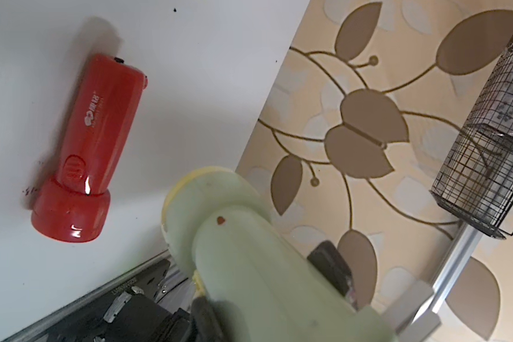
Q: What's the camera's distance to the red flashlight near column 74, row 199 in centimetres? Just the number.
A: 26.4
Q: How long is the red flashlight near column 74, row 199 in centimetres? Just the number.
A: 12.0
